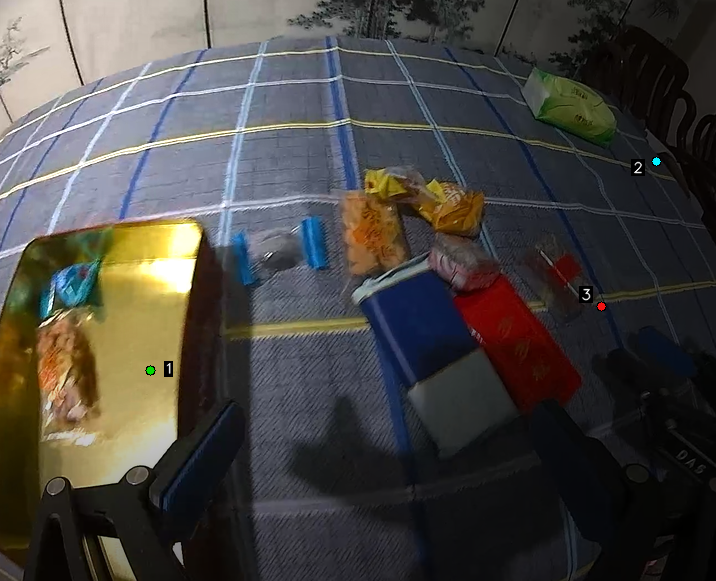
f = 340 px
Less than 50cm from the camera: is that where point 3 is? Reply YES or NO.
YES
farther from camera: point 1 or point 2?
Of the two, point 1 and point 2, the farther is point 2.
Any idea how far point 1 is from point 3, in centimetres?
The straight-line distance between point 1 and point 3 is 36.0cm.
